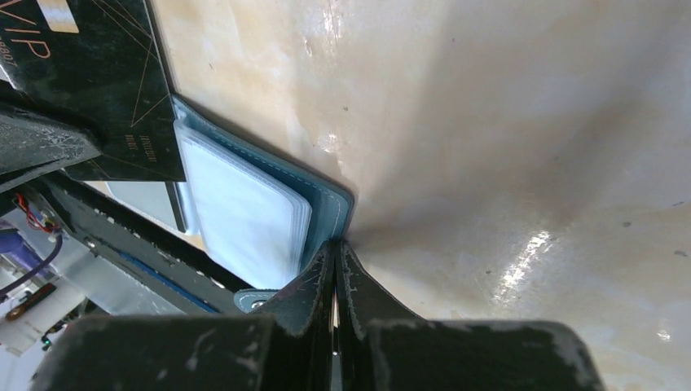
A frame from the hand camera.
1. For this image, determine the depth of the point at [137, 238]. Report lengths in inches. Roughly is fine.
12 inches
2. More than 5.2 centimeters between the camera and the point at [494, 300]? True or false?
True
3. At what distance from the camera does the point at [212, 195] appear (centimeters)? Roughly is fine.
16 centimeters
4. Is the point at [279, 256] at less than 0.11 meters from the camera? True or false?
False
